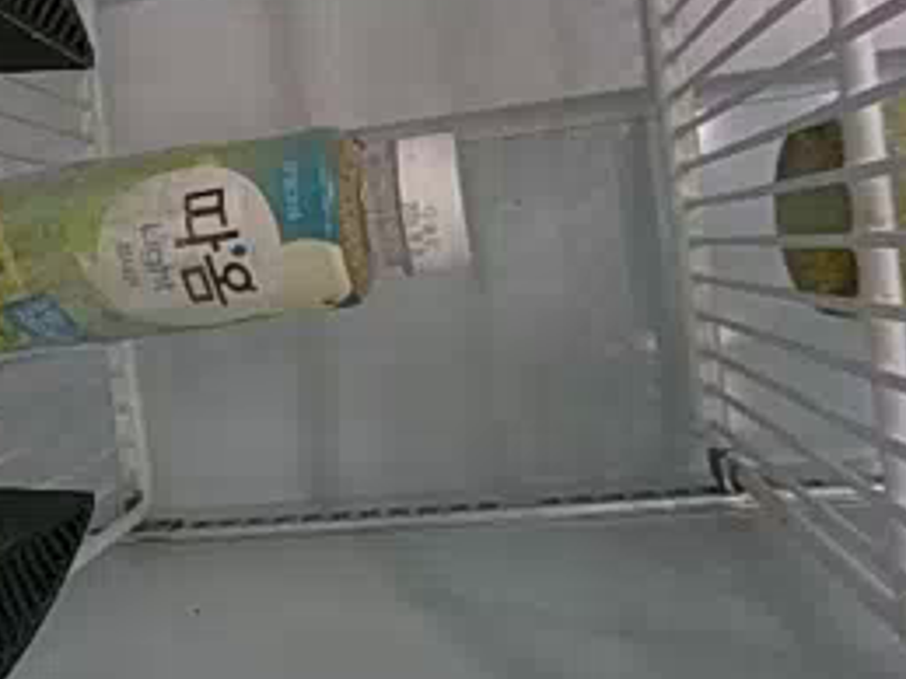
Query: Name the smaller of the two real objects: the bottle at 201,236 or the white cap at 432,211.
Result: The white cap
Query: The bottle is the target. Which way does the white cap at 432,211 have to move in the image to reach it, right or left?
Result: Left
